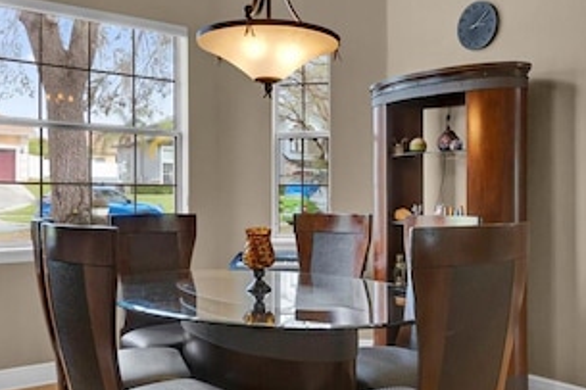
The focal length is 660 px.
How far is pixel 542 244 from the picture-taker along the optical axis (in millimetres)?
3743

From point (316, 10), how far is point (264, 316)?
334 cm

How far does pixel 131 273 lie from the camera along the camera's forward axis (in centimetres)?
355

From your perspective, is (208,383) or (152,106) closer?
(208,383)

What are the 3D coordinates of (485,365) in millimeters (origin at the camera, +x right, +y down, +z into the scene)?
(544, 483, 1838)

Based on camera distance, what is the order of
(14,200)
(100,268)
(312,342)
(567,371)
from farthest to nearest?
1. (14,200)
2. (567,371)
3. (312,342)
4. (100,268)

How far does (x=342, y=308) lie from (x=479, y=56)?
2.34 meters

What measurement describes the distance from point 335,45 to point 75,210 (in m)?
2.43

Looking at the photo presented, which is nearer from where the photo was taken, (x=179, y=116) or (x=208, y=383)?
(x=208, y=383)

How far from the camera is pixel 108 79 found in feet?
15.3

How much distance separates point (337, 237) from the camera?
359 centimetres

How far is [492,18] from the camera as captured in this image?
3.99 m

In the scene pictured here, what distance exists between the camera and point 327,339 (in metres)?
2.34

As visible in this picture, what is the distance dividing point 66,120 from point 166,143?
72 cm

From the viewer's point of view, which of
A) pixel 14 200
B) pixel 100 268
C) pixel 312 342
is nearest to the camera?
pixel 100 268

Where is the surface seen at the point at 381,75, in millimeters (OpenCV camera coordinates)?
(671, -896, 4956)

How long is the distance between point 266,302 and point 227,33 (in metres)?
1.14

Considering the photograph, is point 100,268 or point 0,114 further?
point 0,114

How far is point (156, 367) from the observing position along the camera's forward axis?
261 cm

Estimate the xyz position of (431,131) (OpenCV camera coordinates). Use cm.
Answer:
(93, -42, 437)

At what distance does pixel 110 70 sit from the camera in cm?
468

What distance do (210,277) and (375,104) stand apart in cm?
164

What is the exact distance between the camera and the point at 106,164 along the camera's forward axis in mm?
4683
